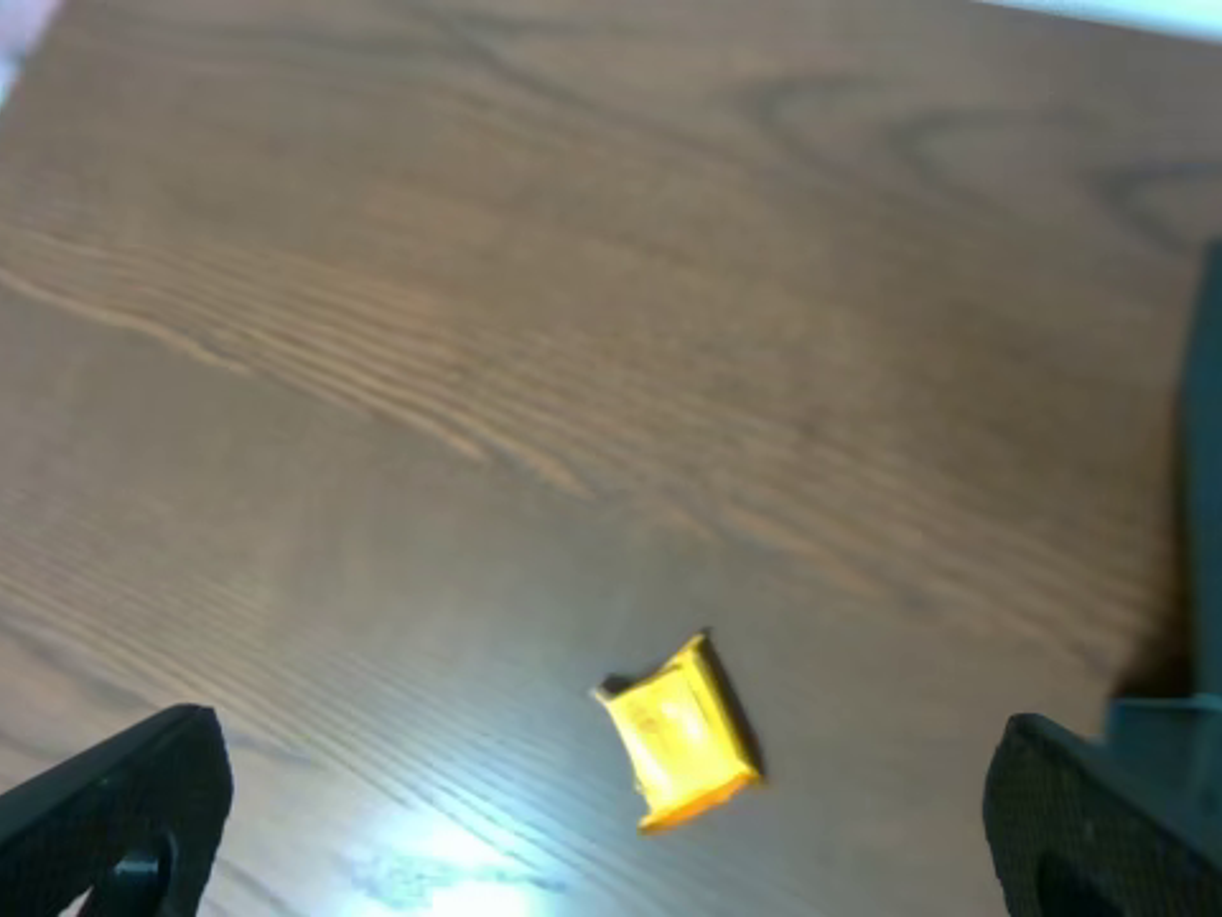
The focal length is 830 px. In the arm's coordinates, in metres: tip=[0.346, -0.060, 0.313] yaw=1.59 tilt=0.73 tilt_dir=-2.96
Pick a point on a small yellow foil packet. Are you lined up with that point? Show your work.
Small yellow foil packet: pixel (673, 717)
Going straight down, the gripper lands at: (692, 698)
Gap right in the image ≈ -0.008 m
Gap up in the image ≈ -0.009 m
Image right, in the arm's axes = (cos(yaw), sin(yaw)) = (cos(1.59), sin(1.59)) = (-0.019, 1.000)
Image up, in the arm's axes = (-sin(yaw), cos(yaw)) = (-1.000, -0.019)
Move = gap right × image right + gap up × image up = -0.008 × (-0.019, 1.000) + (-0.009) × (-1.000, -0.019) = (0.009, -0.008) m
New position = tip + move = (0.346, -0.060) + (0.009, -0.008) = (0.355, -0.068) m
Distance to move = √(0.009² + (-0.008)²) = 0.012 m
Lined up (within 0.02 m)? 0.012 < 0.02, so yes
